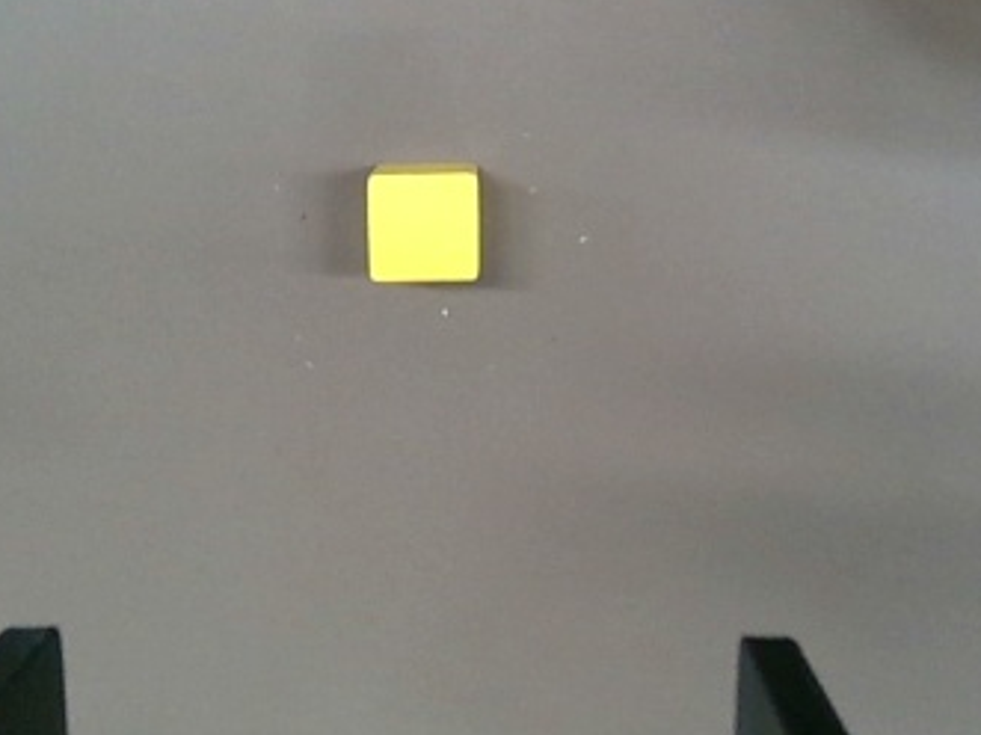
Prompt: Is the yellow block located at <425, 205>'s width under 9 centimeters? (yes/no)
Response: yes

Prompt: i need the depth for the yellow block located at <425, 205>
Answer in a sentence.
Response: In camera coordinates, the yellow block located at <425, 205> has a depth of 52.2 centimeters.

